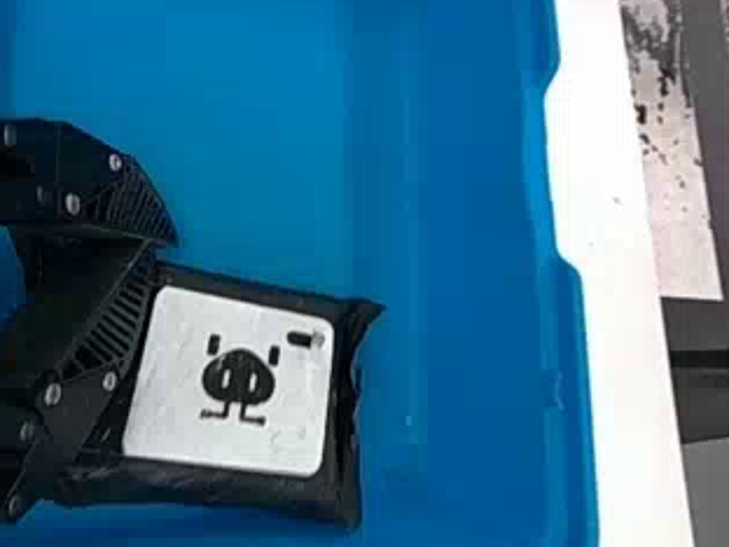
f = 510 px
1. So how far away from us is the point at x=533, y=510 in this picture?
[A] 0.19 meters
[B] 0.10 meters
[A] 0.19 meters
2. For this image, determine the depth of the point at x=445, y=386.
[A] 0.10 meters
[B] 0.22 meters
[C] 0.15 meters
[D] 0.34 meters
[B] 0.22 meters
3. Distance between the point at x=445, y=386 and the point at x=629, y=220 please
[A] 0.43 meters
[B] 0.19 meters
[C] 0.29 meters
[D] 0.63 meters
[B] 0.19 meters
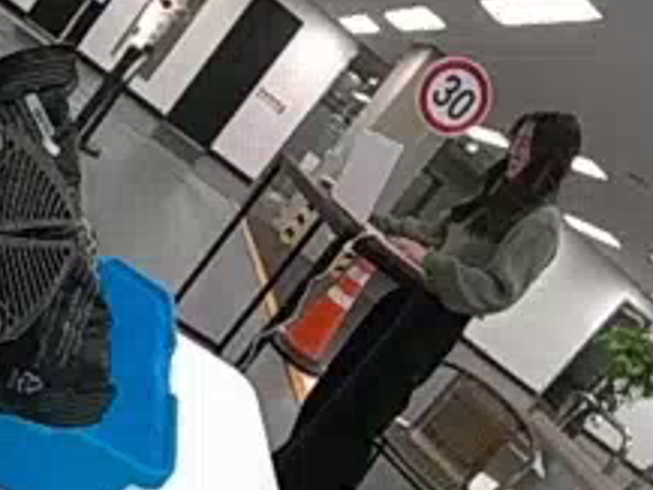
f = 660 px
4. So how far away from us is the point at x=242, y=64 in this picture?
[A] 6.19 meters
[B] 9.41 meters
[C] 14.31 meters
[A] 6.19 meters
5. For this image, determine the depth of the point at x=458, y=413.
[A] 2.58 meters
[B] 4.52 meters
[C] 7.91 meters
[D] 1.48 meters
[A] 2.58 meters
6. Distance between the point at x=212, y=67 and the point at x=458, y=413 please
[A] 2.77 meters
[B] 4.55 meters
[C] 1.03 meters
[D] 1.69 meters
[B] 4.55 meters
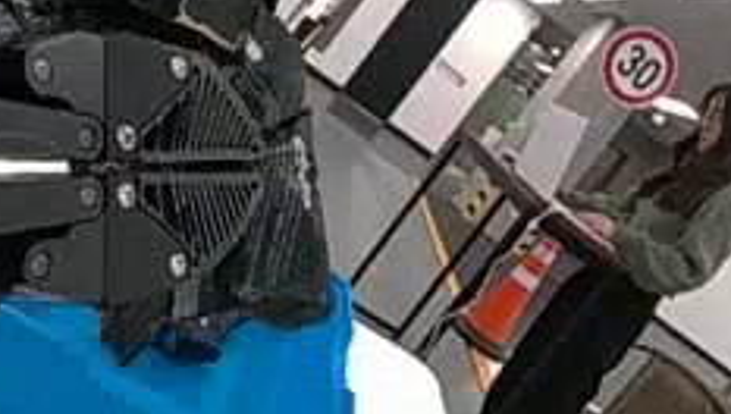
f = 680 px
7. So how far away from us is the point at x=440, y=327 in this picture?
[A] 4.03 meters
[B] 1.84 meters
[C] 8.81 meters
[B] 1.84 meters
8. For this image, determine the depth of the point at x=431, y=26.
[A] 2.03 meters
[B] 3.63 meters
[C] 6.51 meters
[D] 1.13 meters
[C] 6.51 meters
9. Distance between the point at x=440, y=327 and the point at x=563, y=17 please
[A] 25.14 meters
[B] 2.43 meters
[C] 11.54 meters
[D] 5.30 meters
[D] 5.30 meters
